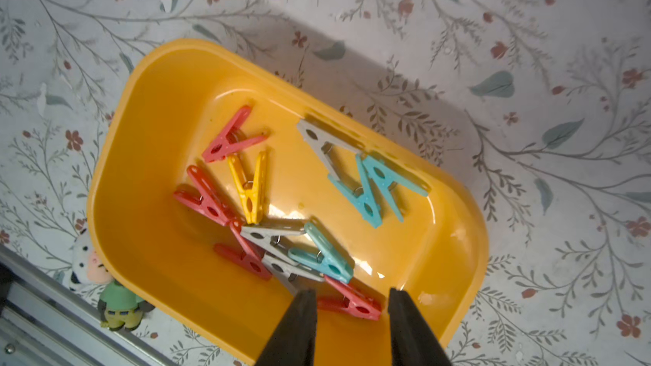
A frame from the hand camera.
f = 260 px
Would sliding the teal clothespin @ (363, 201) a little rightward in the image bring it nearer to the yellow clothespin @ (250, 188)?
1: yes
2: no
2
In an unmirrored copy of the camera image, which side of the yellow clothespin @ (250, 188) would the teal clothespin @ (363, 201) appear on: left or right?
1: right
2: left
1
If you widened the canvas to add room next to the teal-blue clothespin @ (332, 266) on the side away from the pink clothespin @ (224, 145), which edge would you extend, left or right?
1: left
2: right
2
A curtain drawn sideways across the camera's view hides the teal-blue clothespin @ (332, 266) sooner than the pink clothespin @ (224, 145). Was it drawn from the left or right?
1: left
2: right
2
